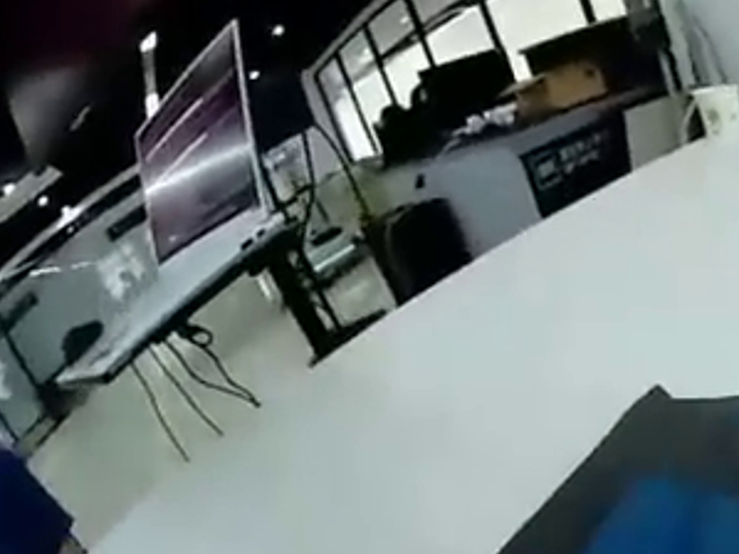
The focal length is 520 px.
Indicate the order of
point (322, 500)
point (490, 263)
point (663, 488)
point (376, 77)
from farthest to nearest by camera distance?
1. point (376, 77)
2. point (490, 263)
3. point (322, 500)
4. point (663, 488)

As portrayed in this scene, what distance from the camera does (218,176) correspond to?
61.5 centimetres

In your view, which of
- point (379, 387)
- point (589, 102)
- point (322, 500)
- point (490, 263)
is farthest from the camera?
point (589, 102)

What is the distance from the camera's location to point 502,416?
0.272 metres

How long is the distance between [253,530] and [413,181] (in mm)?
2338

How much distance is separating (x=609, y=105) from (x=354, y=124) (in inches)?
164.20

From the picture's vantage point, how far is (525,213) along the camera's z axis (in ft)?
6.771

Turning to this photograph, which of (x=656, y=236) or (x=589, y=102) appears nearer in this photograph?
(x=656, y=236)

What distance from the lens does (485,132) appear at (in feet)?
7.049

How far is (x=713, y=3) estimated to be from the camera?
5.724 ft

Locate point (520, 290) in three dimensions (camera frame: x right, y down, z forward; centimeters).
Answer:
(12.6, 1.1, 42.5)

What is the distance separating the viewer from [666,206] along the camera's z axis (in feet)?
1.518

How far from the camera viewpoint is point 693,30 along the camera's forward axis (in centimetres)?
183.8

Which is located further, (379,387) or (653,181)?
(653,181)

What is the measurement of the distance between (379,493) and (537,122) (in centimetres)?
196.4

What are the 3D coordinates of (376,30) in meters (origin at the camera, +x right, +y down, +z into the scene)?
(-0.105, -2.632, 5.203)

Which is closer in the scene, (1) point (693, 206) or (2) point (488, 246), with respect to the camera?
(1) point (693, 206)

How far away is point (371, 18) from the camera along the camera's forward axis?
5.150 meters

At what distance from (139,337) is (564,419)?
0.393 meters

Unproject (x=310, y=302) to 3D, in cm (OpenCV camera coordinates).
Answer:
(-9.1, 3.7, 79.6)

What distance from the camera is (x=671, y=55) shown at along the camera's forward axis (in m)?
1.921

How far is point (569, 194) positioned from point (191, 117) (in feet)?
5.807

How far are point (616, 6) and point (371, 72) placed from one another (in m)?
3.004
